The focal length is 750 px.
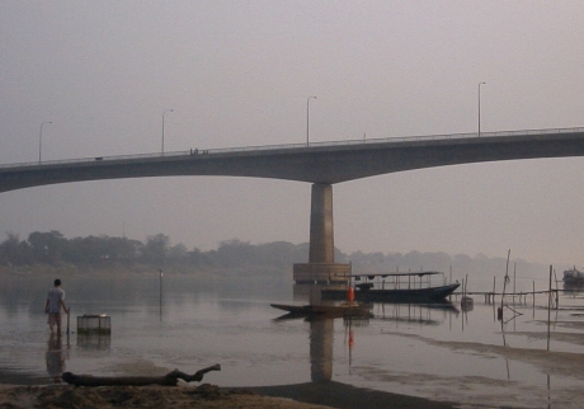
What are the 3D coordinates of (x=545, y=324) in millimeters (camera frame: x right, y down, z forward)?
(11649, 5515, 34113)

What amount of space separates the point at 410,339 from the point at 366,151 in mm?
48868

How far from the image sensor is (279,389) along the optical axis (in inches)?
603

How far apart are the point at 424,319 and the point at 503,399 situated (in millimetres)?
24820

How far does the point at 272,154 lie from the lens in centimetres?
7877

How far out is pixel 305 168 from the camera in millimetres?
78901

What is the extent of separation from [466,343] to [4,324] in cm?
1905

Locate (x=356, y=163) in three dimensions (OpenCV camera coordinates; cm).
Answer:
(650, -417, 7632)

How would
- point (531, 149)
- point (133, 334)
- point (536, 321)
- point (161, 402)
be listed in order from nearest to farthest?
point (161, 402)
point (133, 334)
point (536, 321)
point (531, 149)

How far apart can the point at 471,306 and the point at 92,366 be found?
36.8 metres

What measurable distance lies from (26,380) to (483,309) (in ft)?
126

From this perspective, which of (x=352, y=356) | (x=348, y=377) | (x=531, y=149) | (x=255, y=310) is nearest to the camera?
(x=348, y=377)

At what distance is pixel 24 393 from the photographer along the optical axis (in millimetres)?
13528

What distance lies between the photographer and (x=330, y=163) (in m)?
77.1

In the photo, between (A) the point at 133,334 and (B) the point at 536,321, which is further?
(B) the point at 536,321

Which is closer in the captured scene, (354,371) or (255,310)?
(354,371)

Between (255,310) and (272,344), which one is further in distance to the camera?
(255,310)

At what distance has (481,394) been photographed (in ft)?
47.6

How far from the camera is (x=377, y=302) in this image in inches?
2151

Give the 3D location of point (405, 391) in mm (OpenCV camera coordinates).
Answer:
(2264, 3731, 14856)

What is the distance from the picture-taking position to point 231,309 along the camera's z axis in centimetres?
4622

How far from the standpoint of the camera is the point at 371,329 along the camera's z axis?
3116 cm

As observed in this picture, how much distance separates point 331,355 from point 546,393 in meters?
7.90
